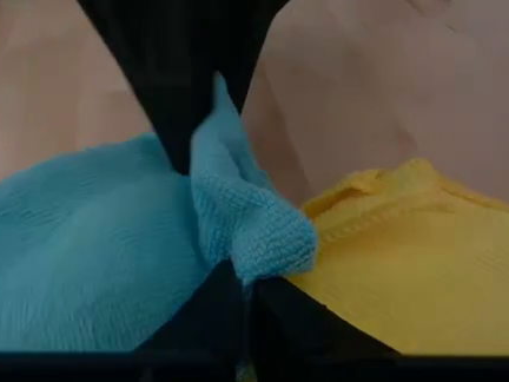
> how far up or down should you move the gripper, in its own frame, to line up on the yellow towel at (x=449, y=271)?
2 mm up
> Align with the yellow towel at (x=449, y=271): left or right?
right
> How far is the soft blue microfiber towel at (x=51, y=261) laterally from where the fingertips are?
63 mm left
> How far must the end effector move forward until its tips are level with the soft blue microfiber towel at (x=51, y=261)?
15 mm
